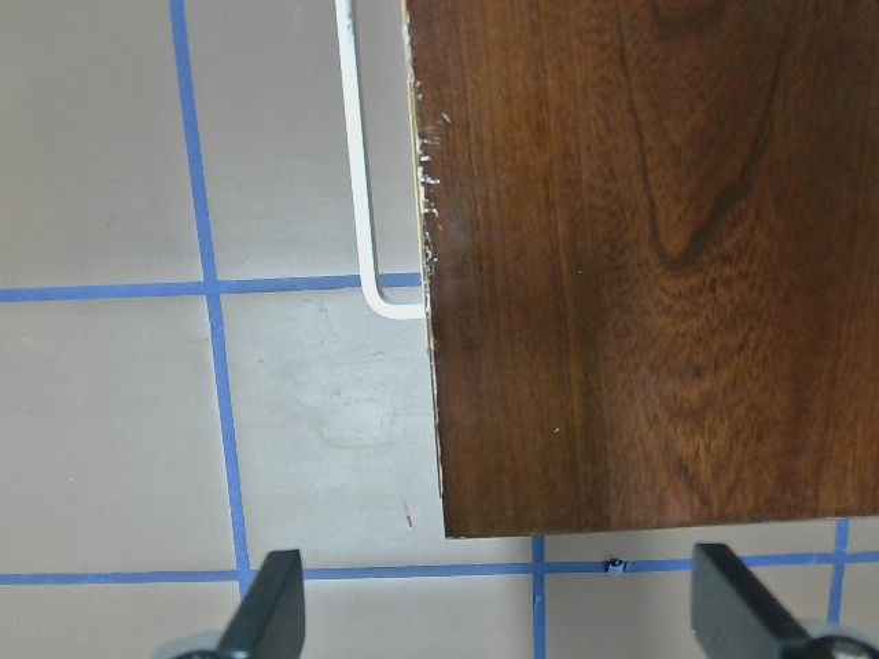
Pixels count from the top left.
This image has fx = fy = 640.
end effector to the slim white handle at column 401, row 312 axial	16.9 centimeters.
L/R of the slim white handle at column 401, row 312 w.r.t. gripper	Left.
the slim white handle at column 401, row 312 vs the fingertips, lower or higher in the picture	Higher.
